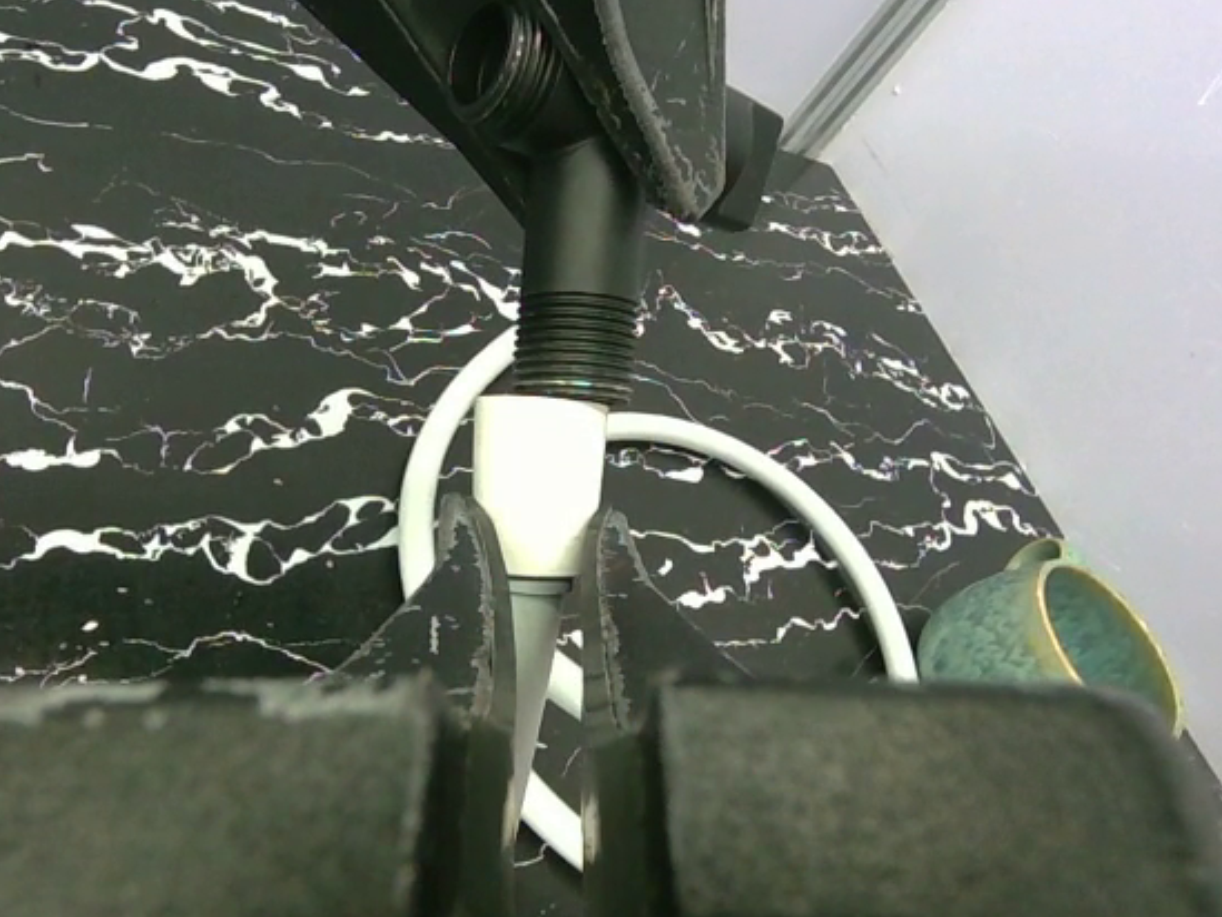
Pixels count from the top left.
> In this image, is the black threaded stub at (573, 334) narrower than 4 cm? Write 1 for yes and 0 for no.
1
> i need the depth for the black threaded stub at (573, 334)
approx. 13.8 cm
